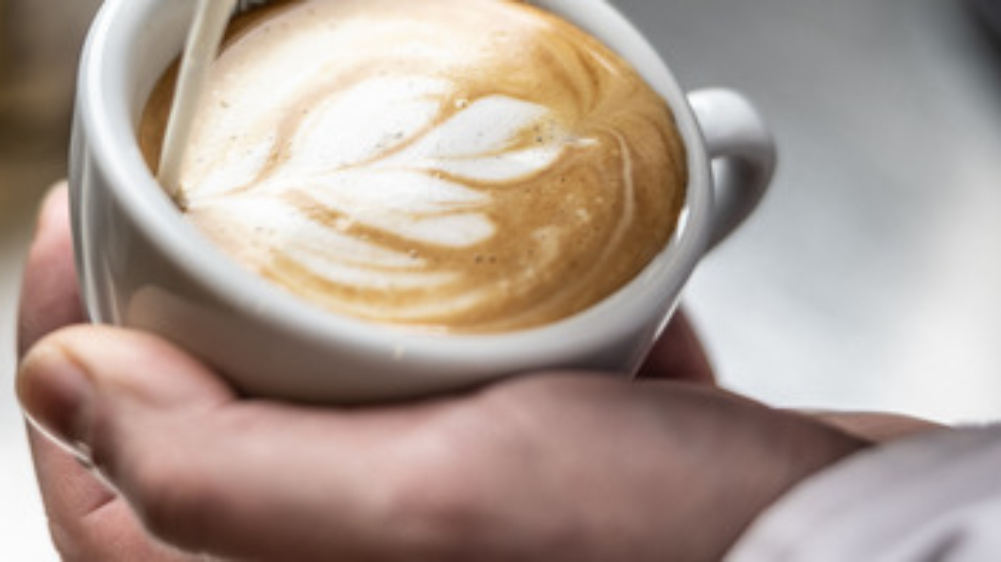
Operator: What depth would a depth sensor at the camera report for the white ceramic cup at (293, 327)? Roughly is fine.
Robot: 55 cm.
